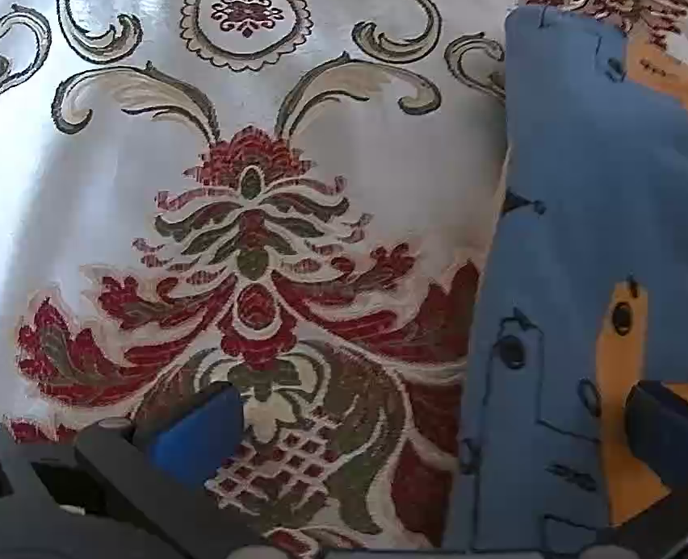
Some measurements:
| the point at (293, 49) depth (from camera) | 0.258 m |
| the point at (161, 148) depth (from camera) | 0.223 m |
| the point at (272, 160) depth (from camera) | 0.227 m |
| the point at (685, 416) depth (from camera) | 0.099 m |
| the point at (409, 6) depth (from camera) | 0.288 m |
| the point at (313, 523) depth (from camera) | 0.143 m |
